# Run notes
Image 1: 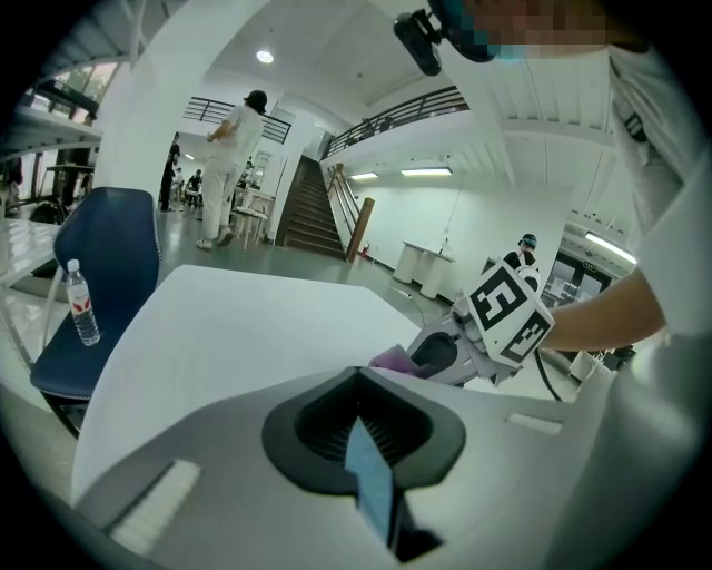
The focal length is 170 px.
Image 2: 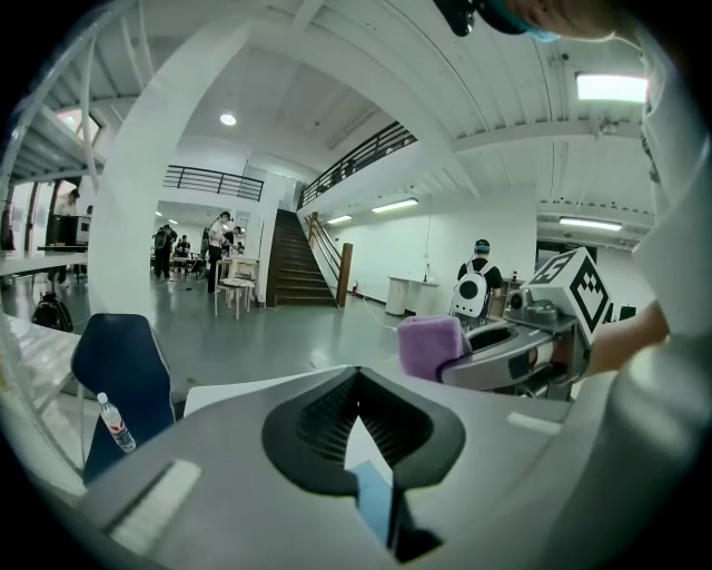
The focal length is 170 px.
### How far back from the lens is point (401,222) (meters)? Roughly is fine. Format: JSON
{"value_m": 3.5}

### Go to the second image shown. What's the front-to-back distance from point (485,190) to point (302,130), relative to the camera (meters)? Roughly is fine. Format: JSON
{"value_m": 2.1}

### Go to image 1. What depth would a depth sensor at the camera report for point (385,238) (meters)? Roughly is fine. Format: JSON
{"value_m": 3.9}

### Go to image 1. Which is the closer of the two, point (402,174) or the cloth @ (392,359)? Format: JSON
{"value": "cloth @ (392,359)"}

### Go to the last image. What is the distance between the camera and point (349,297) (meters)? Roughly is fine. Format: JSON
{"value_m": 4.0}

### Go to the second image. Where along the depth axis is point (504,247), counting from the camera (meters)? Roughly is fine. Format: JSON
{"value_m": 2.1}

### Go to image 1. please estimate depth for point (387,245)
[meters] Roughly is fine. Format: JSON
{"value_m": 3.9}

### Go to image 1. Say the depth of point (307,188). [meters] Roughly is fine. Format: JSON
{"value_m": 3.7}

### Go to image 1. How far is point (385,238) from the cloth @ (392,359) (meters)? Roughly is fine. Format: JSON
{"value_m": 3.9}

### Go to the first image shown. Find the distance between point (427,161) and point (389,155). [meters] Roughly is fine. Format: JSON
{"value_m": 0.8}

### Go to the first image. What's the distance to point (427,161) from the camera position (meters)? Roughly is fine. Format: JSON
{"value_m": 2.8}

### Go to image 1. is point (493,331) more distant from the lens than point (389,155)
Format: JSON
{"value": false}

